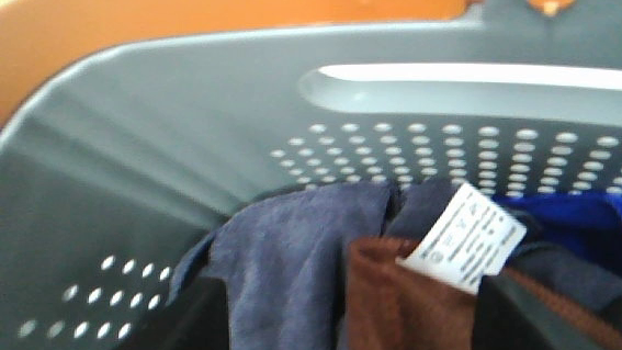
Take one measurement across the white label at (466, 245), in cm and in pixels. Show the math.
Physical size ≈ 3.0 cm
Endpoints: (438, 280), (498, 206)
Size in the image = √((498 - 438)² + (280 - 206)²) = 95 px
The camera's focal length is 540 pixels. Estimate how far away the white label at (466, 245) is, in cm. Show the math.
Distance from the camera = focal length · physical size / size in the image = 540 · 3.0 / 95 = 17.1 cm
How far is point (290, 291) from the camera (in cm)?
18.9
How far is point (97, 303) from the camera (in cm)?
17.0
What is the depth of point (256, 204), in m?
0.212
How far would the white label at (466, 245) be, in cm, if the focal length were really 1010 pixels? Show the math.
Distance from the camera = focal length · physical size / size in the image = 1010 · 3.0 / 95 = 31.9 cm
